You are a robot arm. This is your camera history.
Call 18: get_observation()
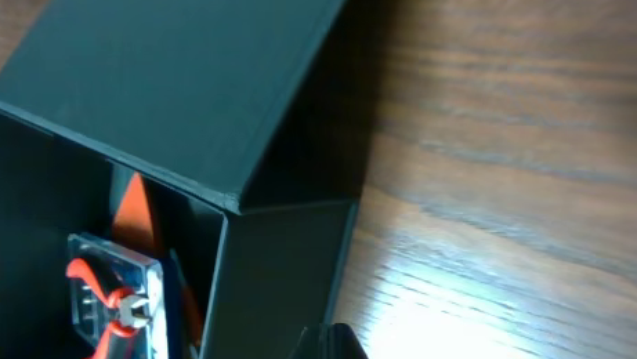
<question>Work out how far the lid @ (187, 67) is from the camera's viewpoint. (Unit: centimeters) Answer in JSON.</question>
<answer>{"answer_cm": 18.1}</answer>
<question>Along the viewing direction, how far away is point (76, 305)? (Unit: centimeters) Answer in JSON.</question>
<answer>{"answer_cm": 28.9}</answer>
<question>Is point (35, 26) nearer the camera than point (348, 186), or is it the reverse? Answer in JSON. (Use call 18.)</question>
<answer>{"answer": "point (348, 186)"}</answer>
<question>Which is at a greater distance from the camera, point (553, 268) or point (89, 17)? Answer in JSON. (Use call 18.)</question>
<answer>{"answer": "point (89, 17)"}</answer>
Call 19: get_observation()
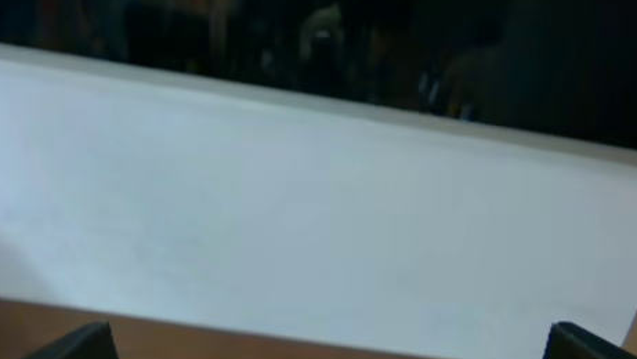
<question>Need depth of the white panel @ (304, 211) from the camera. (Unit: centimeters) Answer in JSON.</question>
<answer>{"answer_cm": 63.4}</answer>
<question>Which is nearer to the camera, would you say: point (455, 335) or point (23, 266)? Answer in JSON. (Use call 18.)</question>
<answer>{"answer": "point (455, 335)"}</answer>
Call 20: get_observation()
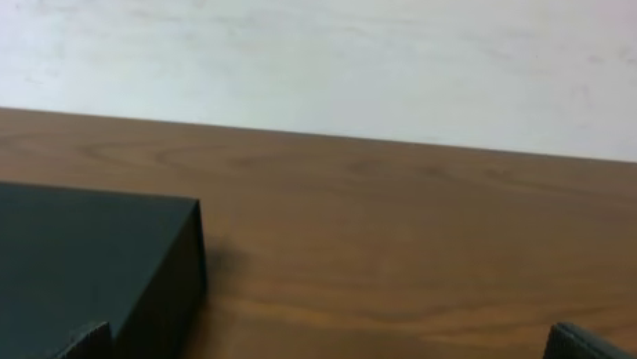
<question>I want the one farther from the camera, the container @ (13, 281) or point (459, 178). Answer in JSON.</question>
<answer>{"answer": "point (459, 178)"}</answer>
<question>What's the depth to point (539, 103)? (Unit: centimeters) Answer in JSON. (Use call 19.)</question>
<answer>{"answer_cm": 59.8}</answer>
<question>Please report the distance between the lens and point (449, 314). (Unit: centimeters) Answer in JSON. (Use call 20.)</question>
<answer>{"answer_cm": 33.8}</answer>
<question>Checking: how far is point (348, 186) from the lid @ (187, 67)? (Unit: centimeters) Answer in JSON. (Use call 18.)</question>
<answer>{"answer_cm": 8.9}</answer>
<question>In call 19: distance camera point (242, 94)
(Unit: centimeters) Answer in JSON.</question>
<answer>{"answer_cm": 60.5}</answer>
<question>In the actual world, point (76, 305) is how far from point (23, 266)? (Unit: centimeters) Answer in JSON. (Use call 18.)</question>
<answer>{"answer_cm": 4.0}</answer>
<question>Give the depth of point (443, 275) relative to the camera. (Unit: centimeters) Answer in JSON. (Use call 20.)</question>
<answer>{"answer_cm": 37.8}</answer>
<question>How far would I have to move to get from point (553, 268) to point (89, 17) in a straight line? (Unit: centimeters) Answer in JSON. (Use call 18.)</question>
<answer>{"answer_cm": 24.3}</answer>
